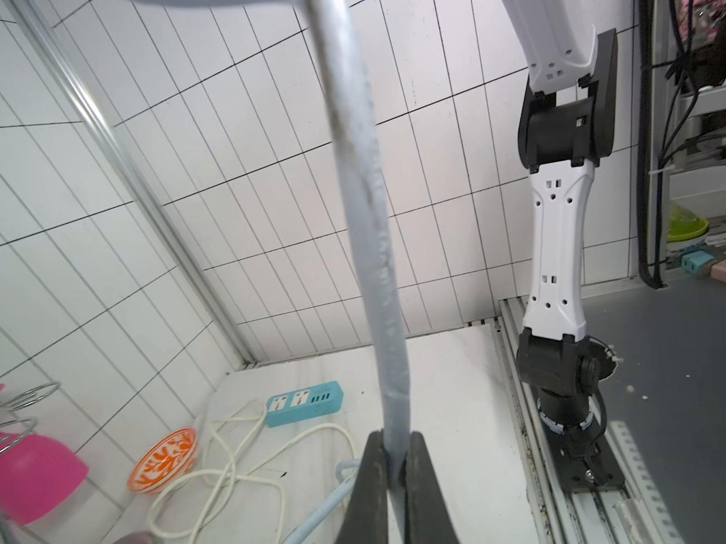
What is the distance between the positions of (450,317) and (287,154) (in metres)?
0.487

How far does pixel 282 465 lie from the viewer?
0.524 m

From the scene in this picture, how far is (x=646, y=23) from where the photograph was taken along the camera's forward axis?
0.397 meters

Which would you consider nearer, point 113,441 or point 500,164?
point 500,164

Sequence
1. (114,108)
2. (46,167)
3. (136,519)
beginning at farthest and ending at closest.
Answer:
(114,108) → (46,167) → (136,519)

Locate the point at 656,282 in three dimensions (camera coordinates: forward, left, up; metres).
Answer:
(0.527, -0.557, -0.018)

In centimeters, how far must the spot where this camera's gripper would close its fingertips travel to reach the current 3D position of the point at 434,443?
42.0

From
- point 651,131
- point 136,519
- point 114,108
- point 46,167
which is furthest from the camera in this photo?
point 114,108

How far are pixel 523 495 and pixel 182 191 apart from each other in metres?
0.796

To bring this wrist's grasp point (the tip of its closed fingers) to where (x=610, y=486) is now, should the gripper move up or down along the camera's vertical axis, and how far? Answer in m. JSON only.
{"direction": "down", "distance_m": 0.178}

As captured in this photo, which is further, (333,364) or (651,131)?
(333,364)

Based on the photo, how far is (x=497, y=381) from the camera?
0.503m

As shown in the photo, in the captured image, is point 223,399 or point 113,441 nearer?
point 113,441

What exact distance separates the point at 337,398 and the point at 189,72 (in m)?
0.618

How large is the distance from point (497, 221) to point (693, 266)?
0.360 m

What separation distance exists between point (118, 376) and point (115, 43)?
0.564m

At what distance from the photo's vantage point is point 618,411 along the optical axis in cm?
38.7

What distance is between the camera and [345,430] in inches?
20.66

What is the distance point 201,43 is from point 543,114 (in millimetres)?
569

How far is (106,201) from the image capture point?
660mm

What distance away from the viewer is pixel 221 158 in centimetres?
64.9

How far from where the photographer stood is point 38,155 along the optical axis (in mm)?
580

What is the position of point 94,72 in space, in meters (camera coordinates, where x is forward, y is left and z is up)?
(0.622, 0.493, 0.347)

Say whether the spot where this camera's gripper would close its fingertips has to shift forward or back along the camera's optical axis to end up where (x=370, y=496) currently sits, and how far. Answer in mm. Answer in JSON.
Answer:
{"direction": "back", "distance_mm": 25}

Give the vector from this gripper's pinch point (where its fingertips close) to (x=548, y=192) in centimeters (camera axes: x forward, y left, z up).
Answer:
(24.0, -20.6, 13.7)

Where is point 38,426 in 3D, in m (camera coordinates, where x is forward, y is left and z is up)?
(0.521, 0.493, -0.221)

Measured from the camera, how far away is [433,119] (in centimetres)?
53.5
